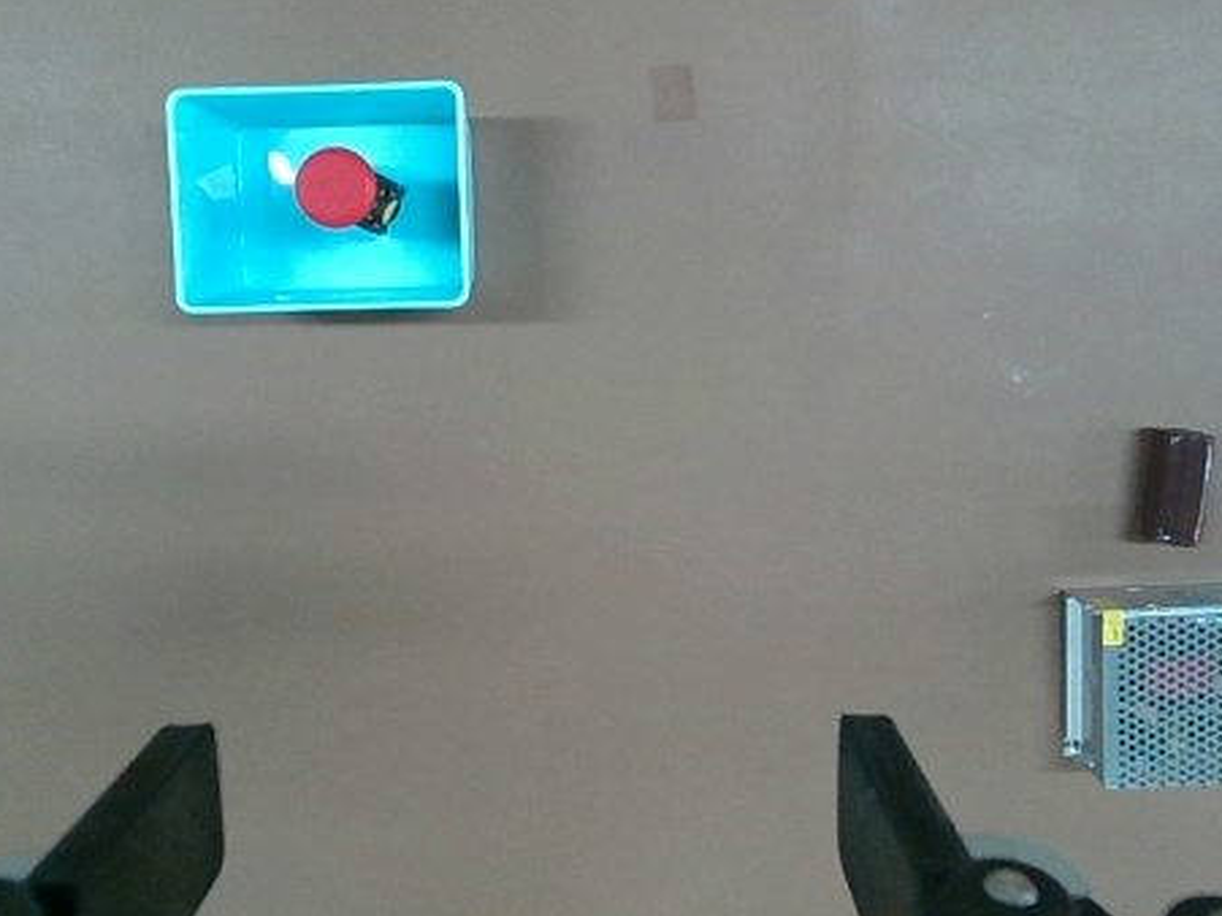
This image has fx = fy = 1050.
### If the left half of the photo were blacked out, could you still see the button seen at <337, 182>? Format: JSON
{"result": "no"}

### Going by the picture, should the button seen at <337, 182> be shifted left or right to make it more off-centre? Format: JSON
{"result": "left"}

